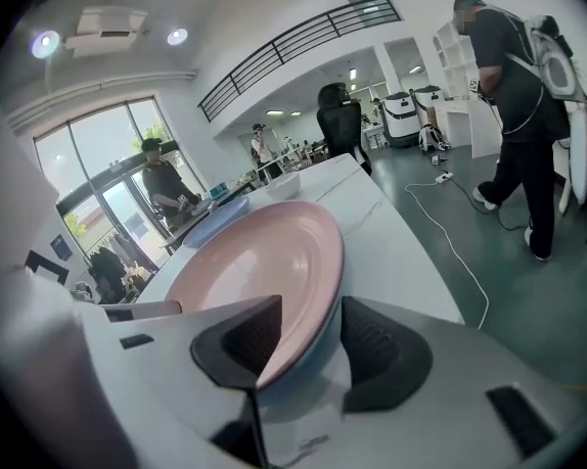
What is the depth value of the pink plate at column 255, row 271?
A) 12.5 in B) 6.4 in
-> B)
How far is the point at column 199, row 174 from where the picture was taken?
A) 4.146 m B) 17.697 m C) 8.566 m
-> A)
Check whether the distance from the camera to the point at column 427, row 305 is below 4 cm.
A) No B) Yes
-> A)
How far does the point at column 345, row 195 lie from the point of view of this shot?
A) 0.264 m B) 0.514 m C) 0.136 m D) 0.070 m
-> A)
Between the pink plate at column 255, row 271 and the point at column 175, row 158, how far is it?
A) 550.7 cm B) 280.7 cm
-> A)
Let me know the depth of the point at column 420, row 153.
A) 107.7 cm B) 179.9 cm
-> B)
